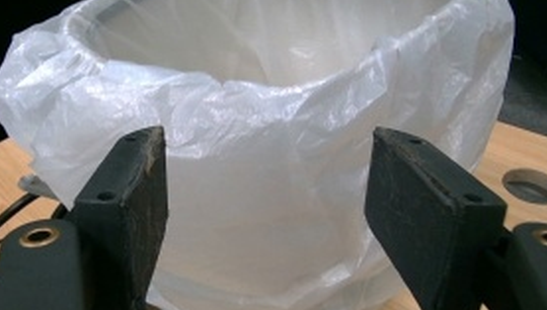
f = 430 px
In this picture, how far from the camera is the point at (275, 54)?
~34.4cm.
In this picture, how far from the camera is the point at (232, 224)?
~15.0cm.
In this picture, how far from the camera is the point at (182, 143)?
~13.2cm.
In this picture, how far from the camera is the point at (28, 83)?
~17.4cm.
In this picture, how far from the camera is the point at (297, 243)?
~16.4cm.
In this picture, how far from the camera is the point at (6, 151)?
~54.5cm.
In this picture, how far from the camera is the point at (465, 8)?
~18.3cm.
